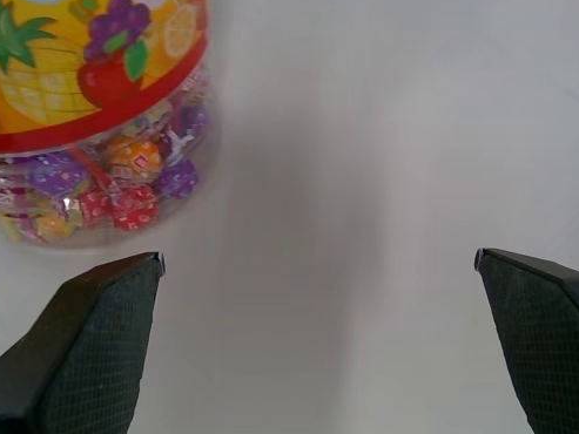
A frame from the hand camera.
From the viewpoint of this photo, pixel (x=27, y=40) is 125 mm away.
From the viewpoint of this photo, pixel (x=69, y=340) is 63 mm away.
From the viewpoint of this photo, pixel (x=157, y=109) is 177 mm away.
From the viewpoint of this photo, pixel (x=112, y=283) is 77 mm away.
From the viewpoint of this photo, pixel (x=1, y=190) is 178 mm away.
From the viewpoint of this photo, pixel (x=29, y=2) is 119 mm away.
